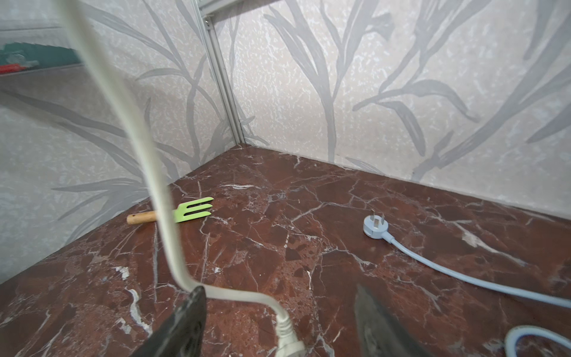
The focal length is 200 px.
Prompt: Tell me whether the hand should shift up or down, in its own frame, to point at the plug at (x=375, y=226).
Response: Down.

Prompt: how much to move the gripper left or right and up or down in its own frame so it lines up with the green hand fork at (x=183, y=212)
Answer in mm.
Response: Left 230 millimeters, down 189 millimeters.

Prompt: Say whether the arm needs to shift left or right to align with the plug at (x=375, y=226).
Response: Right.

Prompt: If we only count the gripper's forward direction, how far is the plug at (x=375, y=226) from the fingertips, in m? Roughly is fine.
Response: 0.20 meters.

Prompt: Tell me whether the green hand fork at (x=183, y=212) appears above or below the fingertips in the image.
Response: Above.

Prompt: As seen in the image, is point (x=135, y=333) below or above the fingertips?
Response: Below.

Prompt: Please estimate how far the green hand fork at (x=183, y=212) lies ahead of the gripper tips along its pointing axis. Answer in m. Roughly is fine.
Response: 0.33 meters.

